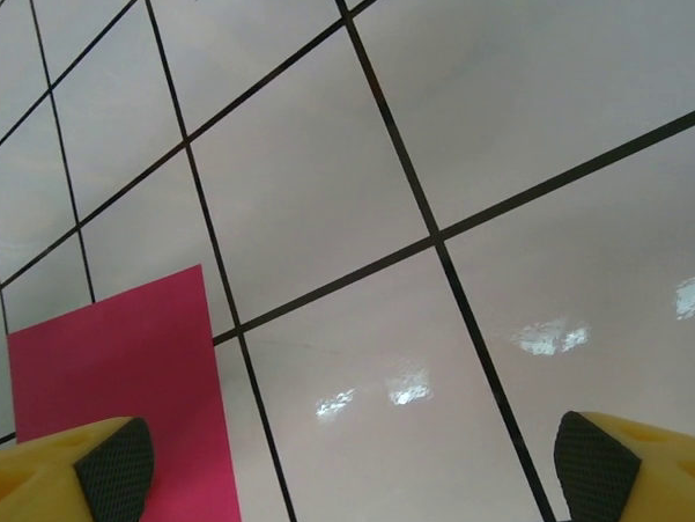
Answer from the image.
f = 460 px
What is the direct line distance between the sheet at (124, 392) and the surface at (149, 245) in centimeters?
It's about 8.1 cm.
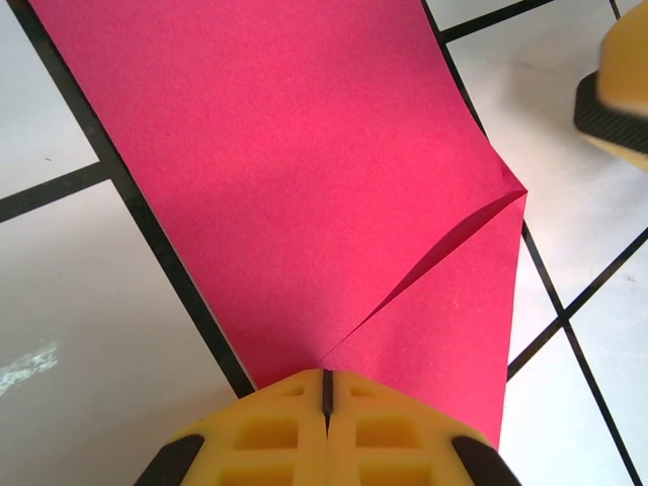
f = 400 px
What is the direct line distance between the table at (81, 354) and the surface at (95, 20) in centimeters?
It's about 6.8 cm.
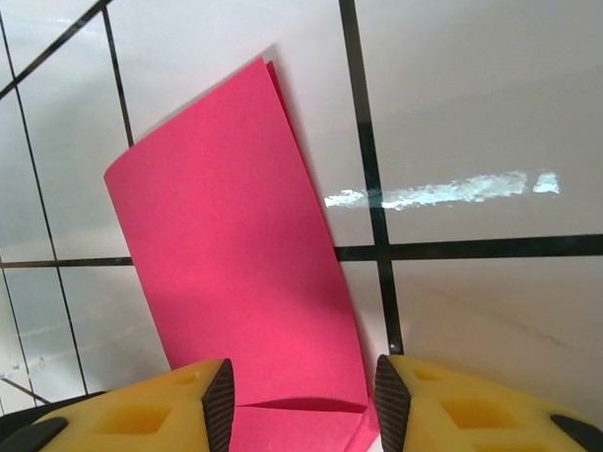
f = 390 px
What is the direct line distance between the surface at (42, 275) and the paper at (238, 260) in centimeters?
It's about 17.3 cm.
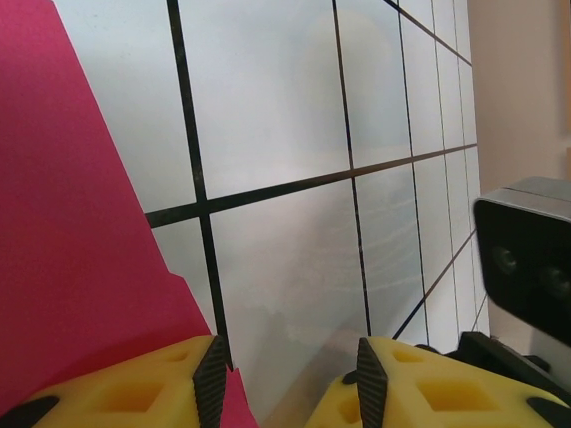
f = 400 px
What is the direct line distance between the surface at (561, 78) and the surface at (340, 402) in centimeters?
It's about 57.7 cm.
